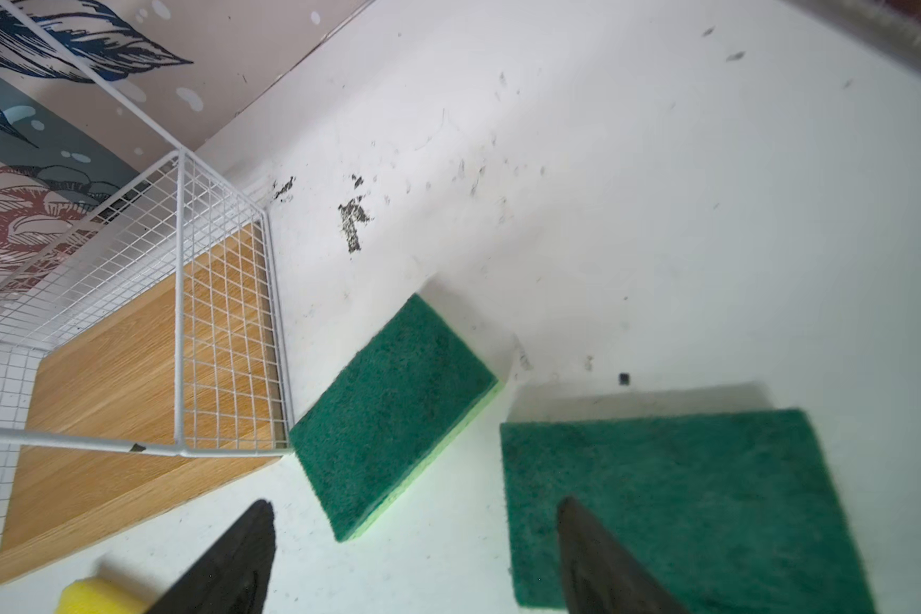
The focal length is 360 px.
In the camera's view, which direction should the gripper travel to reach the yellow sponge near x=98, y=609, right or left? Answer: left
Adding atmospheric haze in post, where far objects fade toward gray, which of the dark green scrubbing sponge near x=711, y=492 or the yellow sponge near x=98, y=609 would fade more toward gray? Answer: the yellow sponge
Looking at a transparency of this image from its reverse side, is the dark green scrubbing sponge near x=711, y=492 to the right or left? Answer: left
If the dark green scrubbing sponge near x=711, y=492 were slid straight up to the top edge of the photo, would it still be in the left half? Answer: no
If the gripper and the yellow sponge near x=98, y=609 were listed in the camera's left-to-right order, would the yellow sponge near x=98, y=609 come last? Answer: no
